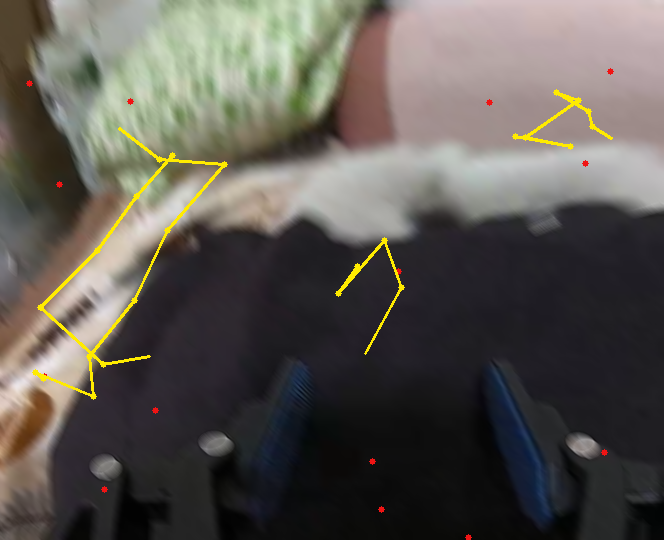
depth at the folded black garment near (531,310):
13.1 centimeters.
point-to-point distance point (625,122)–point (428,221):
31.7 centimeters.
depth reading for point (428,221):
28.5 centimeters.
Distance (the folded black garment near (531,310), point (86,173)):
106.2 centimeters.
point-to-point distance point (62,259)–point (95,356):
34.2 centimeters.
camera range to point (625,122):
35.3 centimeters.
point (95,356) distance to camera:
34.8 centimeters.
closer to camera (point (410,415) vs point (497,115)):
Point (410,415).
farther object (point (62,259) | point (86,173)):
Point (86,173).
